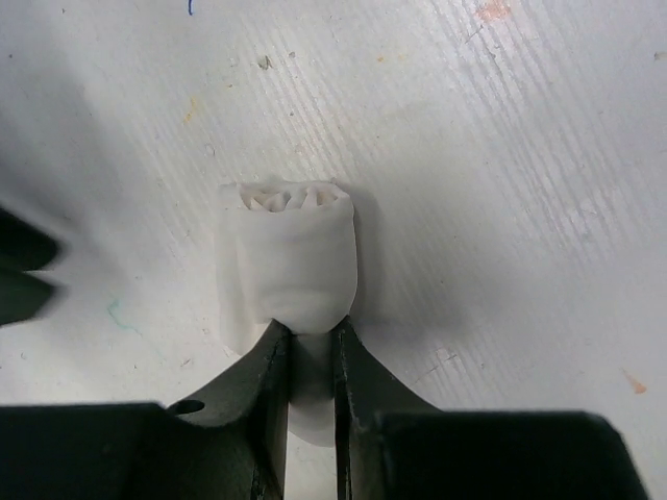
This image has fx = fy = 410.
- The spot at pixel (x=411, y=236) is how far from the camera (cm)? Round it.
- About 14 cm from the camera.
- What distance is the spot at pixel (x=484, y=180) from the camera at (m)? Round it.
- Looks like 0.13 m.
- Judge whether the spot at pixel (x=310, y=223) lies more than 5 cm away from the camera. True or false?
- True.
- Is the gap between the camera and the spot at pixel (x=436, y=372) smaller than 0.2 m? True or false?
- True.
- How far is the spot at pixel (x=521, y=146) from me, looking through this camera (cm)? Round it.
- 12 cm, roughly.
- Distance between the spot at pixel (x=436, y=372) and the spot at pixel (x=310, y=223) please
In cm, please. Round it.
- 7 cm or so.
